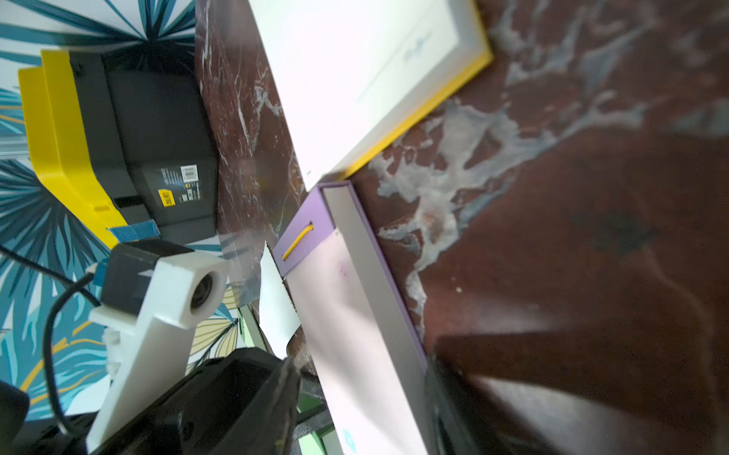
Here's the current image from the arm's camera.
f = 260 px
> What's the approach distance from the fingertips to the white page near [279, 324] (m)?
0.130
> Is the white page near [279, 324] on the left or right of the gripper as seen in the photo?
left
